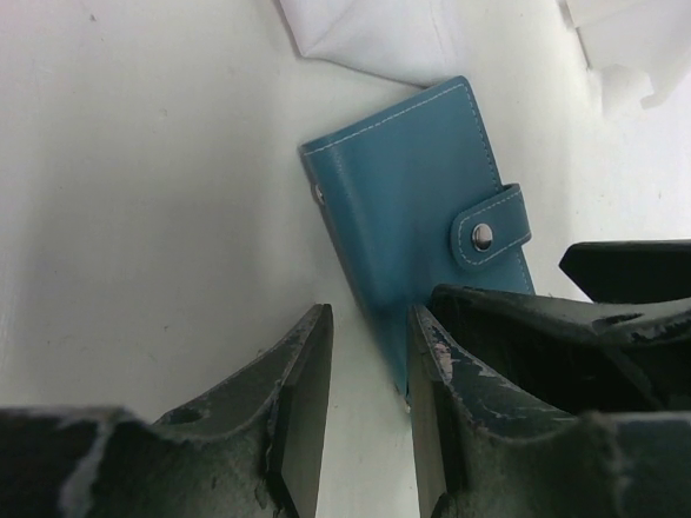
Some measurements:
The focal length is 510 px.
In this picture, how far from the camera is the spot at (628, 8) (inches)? Estimated at 8.9 inches.
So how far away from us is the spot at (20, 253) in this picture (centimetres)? I'd say 10.9 centimetres.
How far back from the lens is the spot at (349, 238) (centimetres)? The camera is 15.1 centimetres from the spot at (349, 238).
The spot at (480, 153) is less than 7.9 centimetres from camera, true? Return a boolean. False
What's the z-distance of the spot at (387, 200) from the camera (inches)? 6.1 inches or so.
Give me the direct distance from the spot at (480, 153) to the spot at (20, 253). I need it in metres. Best guess: 0.139 metres.
